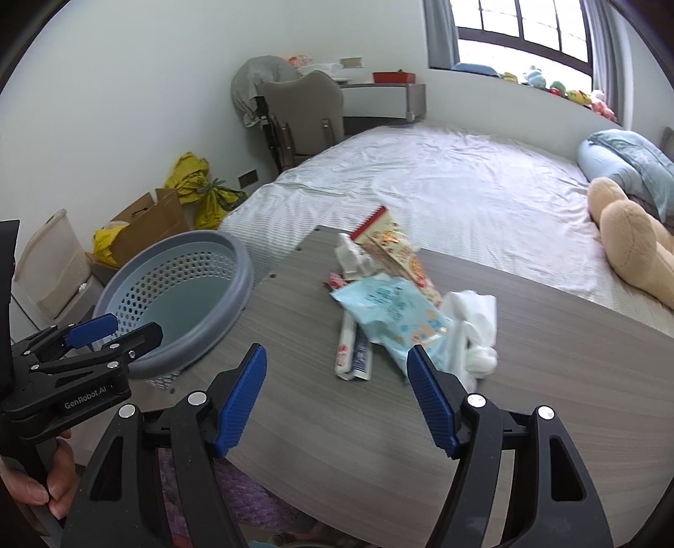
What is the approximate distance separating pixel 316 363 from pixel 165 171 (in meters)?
1.394

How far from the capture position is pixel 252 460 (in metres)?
0.159

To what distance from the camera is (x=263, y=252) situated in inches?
21.56

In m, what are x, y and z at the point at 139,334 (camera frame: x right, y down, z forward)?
(-0.129, 0.034, 0.130)

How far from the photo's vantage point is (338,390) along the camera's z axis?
7.88 inches

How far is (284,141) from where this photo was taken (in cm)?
130.4

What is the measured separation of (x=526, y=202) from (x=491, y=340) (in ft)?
2.035

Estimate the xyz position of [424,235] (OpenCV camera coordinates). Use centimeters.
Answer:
(17.2, -9.2, 48.7)

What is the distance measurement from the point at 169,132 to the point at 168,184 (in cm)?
29.8

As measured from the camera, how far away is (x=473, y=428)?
6.3cm

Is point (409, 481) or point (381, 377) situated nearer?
point (409, 481)

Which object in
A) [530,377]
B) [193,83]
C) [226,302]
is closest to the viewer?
[530,377]

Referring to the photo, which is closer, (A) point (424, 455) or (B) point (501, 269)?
(A) point (424, 455)

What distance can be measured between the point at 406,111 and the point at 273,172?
107.8 cm

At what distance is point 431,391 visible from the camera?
0.084m

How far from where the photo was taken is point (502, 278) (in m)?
0.263

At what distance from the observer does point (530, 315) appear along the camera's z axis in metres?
0.219

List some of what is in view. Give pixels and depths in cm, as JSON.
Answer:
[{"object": "long white box", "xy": [354, 350], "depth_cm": 20.9}, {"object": "snack wrapper", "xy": [395, 249], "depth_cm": 22.4}, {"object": "light blue wipes packet", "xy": [392, 316], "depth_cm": 19.7}]
